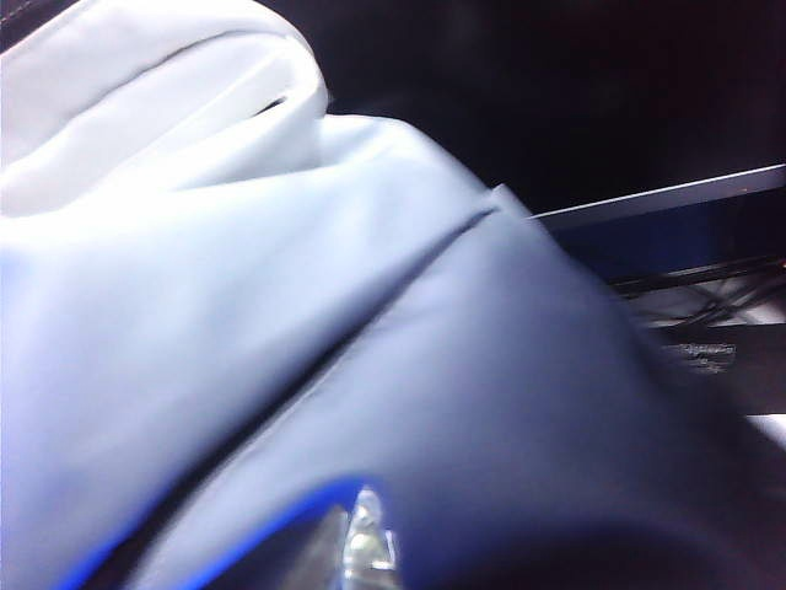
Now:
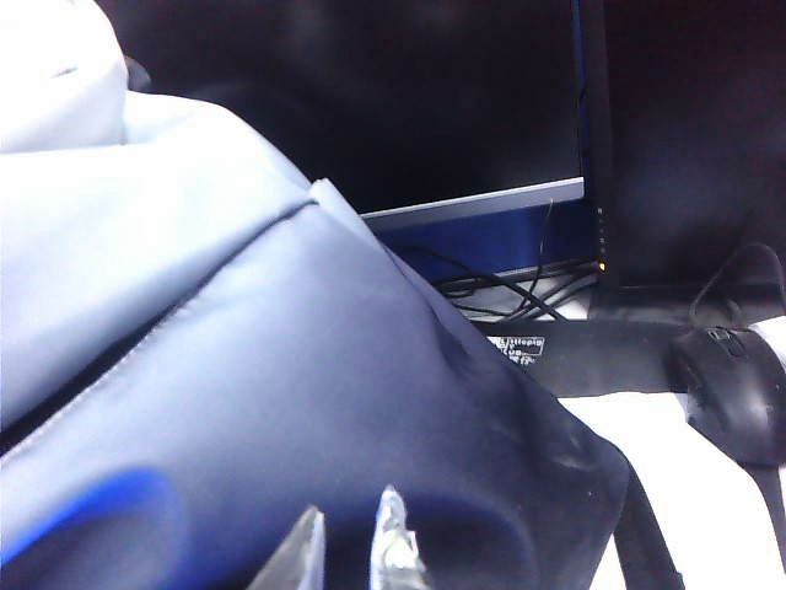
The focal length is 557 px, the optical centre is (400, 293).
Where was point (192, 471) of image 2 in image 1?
[402, 478]
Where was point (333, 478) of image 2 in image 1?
[538, 496]
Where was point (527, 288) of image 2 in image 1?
[711, 289]
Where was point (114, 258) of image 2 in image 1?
[321, 273]
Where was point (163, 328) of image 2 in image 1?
[367, 338]
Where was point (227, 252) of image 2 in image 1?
[418, 263]
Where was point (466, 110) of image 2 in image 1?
[642, 99]
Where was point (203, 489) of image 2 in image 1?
[413, 497]
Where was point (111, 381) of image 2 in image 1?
[323, 387]
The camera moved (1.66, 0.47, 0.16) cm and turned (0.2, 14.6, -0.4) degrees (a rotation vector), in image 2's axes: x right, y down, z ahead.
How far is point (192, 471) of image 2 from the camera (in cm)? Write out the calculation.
Match in image 1: (402, 478)
Lens distortion: small
Corrected for the turn = (402, 478) rotated by (-0.2, -14.6, 0.4) degrees = (256, 486)
Disparity in x = 256 - 192 = 64 px
Pixels from centre = 256 - 400 = -144 px
Depth = (focal length * move right - pixels from centre * move ahead) / disparity = (557 * 1.66 - (-144) * 0.16) / 64 = (924.62 - (-23.04)) / 64 = 947.66 / 64 = 14.8 cm
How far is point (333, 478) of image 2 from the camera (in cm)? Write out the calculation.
Match in image 1: (538, 496)
Lens distortion: small
Corrected for the turn = (538, 496) rotated by (-0.2, -14.6, 0.4) degrees = (392, 493)
Disparity in x = 392 - 333 = 59 px
Pixels from centre = 392 - 400 = -8 px
Depth = (focal length * move right - pixels from centre * move ahead) / disparity = (557 * 1.66 - (-8) * 0.16) / 59 = (924.62 - (-1.28)) / 59 = 925.9 / 59 = 15.7 cm
